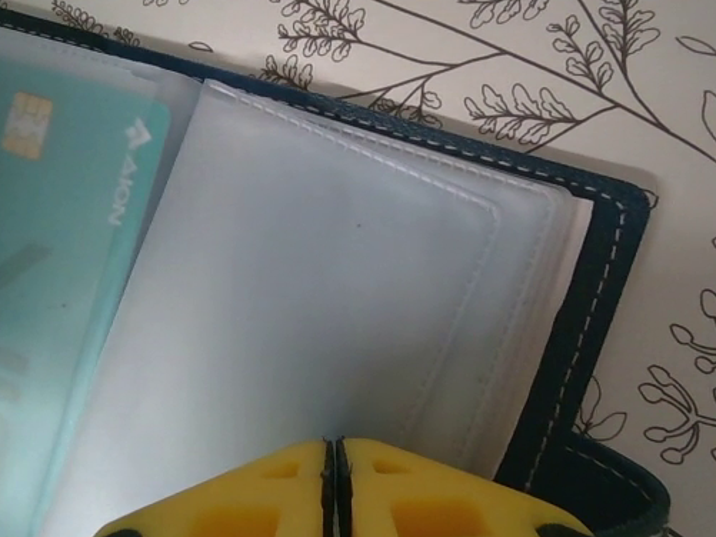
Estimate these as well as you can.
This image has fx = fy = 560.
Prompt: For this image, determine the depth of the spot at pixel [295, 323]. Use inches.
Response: approx. 3.8 in

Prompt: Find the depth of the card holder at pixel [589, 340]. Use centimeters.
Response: approx. 9.3 cm

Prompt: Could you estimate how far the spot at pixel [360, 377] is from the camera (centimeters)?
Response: approx. 9.4 cm

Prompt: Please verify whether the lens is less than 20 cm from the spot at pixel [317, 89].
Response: yep

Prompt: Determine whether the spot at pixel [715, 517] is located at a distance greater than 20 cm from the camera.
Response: nope

